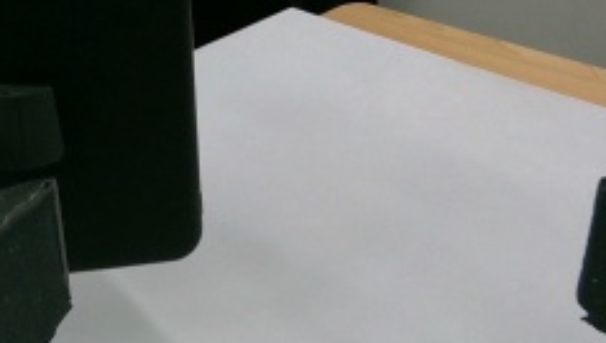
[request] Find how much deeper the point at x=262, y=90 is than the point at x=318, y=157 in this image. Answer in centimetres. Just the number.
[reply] 7.7
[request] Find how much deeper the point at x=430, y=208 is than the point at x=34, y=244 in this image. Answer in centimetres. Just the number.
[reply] 25.6
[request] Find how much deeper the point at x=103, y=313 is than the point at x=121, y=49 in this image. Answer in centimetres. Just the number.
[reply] 12.0
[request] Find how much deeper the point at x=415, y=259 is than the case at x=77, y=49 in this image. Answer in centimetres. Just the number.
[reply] 14.2
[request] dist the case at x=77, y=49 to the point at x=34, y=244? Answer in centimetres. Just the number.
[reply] 9.8
